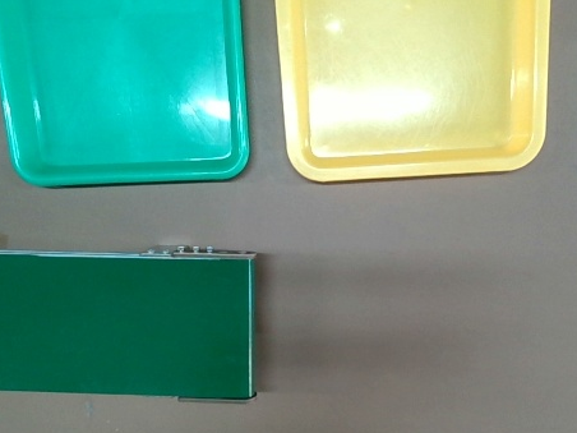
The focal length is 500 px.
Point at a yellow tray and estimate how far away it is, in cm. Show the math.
Position in the image: (415, 77)
Edges: (282, 79), (547, 79)
Apparent span = 547 − 282 = 265 px
Real span ≈ 26.6 cm
Depth = focal length × real span ÷ apparent span = 500 × 26.6 ÷ 265 = 50.2 cm
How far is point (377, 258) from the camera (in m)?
0.557
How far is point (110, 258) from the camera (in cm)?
49.3
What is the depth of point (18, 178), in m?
0.545
